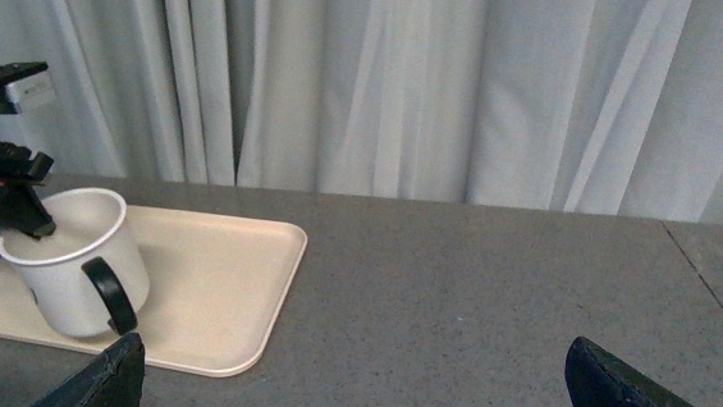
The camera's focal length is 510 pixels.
The TCP must translate sideways to align with the mug seen at (85, 274), by 18.1 cm to the left.
